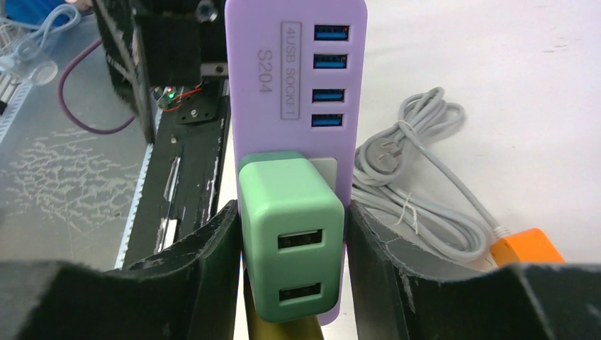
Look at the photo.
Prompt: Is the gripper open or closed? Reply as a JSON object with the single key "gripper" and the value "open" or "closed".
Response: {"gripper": "open"}

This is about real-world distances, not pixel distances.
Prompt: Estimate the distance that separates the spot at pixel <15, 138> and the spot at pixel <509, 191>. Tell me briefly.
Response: About 802 mm.

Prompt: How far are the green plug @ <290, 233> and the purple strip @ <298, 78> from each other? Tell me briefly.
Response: roughly 54 mm

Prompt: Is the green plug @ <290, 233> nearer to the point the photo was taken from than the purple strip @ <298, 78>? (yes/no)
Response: Yes

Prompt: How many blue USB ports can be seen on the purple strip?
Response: Four

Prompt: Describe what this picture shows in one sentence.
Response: A black gripper is at a purple power strip with a pale green block-shaped piece on it, with a coiled grey cable on the white surface behind and dark equipment and wires to the left.

